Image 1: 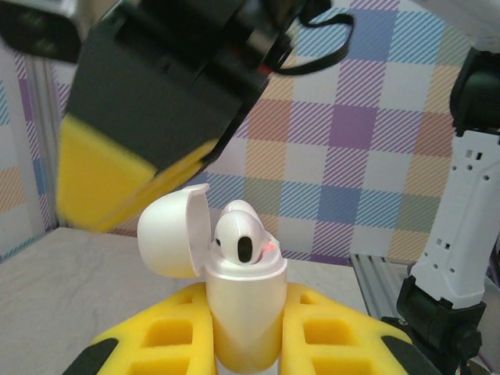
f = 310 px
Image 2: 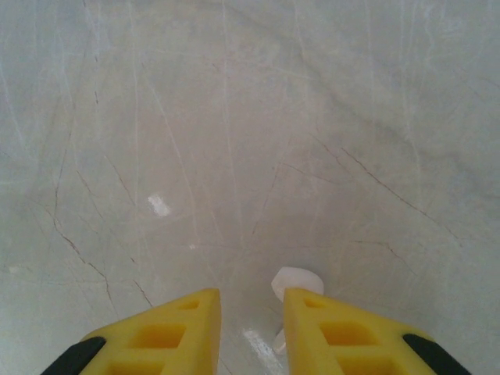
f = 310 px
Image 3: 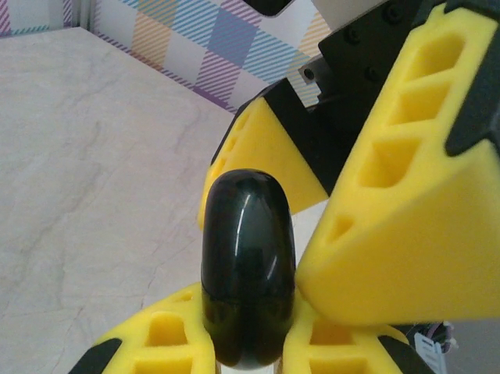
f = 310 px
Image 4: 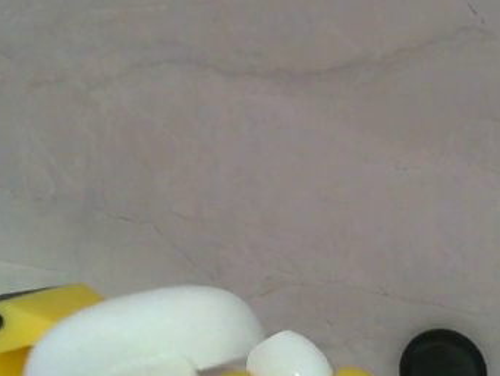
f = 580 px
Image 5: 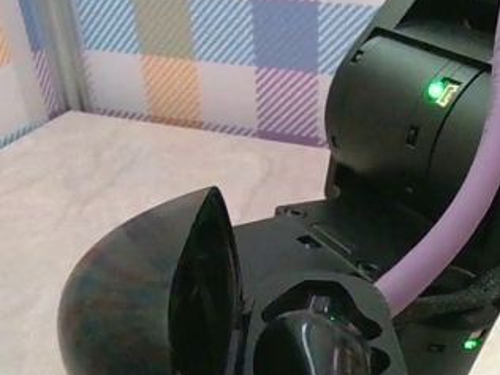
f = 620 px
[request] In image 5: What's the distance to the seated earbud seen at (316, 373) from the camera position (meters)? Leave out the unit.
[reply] 0.061
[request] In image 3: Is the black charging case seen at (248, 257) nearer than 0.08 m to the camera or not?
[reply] yep
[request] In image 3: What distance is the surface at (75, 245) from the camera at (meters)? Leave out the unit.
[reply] 0.321
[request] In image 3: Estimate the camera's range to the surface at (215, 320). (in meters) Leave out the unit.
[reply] 0.061
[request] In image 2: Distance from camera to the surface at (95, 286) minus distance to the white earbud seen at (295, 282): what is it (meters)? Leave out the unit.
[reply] 0.033
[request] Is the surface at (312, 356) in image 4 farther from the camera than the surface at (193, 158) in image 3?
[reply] nope
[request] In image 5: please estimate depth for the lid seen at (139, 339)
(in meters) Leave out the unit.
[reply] 0.060
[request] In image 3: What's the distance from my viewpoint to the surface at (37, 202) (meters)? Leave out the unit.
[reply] 0.339
